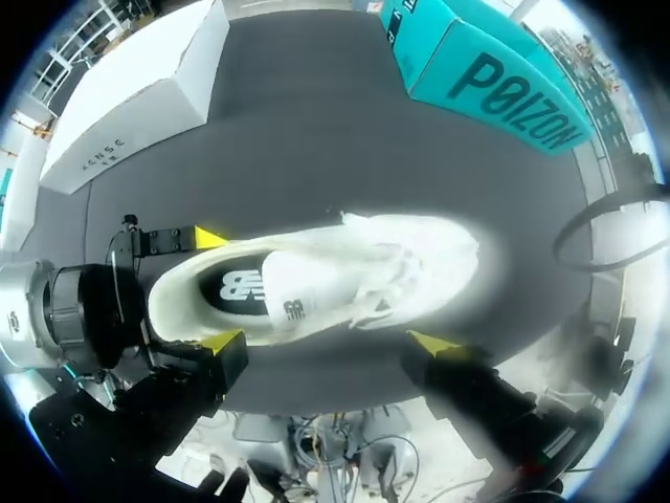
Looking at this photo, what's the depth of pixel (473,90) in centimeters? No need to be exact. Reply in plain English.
The depth is 19 centimeters.

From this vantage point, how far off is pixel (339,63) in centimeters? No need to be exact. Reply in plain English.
24 centimeters or so.

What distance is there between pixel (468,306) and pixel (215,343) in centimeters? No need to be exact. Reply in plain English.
Estimated: 28 centimeters.

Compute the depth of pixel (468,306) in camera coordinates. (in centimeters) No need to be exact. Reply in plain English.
Pixel (468,306) sits about 24 centimeters away.

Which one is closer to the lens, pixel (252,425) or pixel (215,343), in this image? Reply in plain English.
It looks like pixel (215,343) is nearer.

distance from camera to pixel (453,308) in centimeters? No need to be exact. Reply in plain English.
About 23 centimeters.

